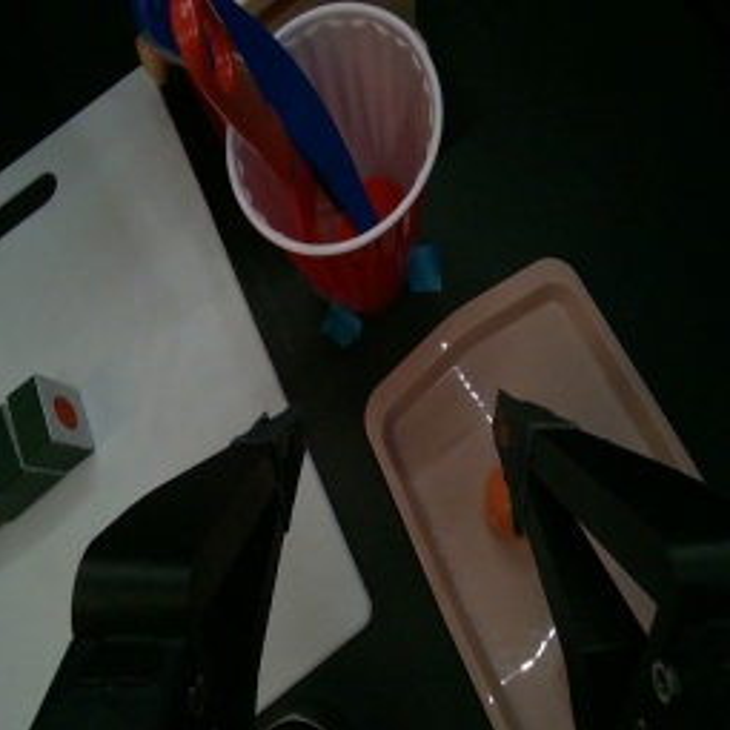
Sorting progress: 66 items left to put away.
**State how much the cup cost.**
I can't tell what the cup cost from the photo.

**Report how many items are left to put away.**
66 items

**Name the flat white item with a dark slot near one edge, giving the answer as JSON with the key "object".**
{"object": "cutting board"}

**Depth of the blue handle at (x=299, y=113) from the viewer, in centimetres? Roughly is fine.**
22

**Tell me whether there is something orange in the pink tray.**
Yes, there is a small orange object in the pink tray.

